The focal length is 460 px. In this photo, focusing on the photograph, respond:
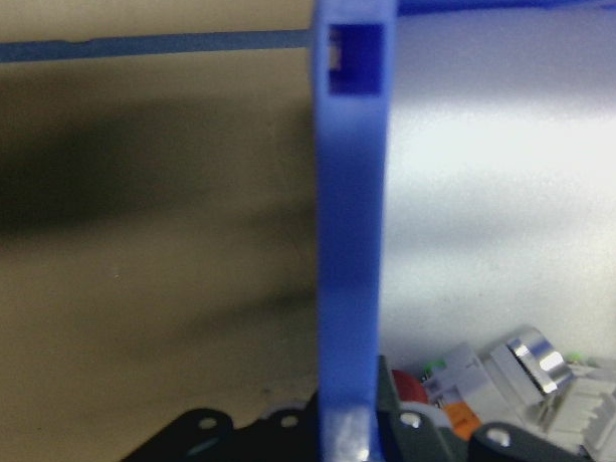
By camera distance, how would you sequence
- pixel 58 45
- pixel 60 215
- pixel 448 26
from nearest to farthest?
pixel 448 26
pixel 58 45
pixel 60 215

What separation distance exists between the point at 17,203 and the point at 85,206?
36 millimetres

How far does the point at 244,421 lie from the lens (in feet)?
1.13

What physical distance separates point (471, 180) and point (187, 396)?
0.24 metres

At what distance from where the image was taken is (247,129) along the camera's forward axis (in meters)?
0.28

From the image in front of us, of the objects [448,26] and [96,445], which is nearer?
[448,26]

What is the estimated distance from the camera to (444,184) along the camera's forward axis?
20.0 cm

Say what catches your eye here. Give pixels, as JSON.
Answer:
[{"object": "buttons", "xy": [507, 379]}]

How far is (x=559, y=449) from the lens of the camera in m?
0.10

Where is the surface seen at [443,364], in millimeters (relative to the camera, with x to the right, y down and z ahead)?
(66, 64, 224)

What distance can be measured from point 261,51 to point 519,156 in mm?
157

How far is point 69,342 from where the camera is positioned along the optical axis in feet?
0.97

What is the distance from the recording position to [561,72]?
18.9 cm

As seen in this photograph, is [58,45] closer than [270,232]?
Yes

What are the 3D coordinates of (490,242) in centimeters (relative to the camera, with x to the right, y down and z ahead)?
(8.3, 0.5, 21.0)

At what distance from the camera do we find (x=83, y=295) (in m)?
0.29

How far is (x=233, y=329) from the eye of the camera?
321 millimetres

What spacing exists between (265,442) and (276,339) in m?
0.23
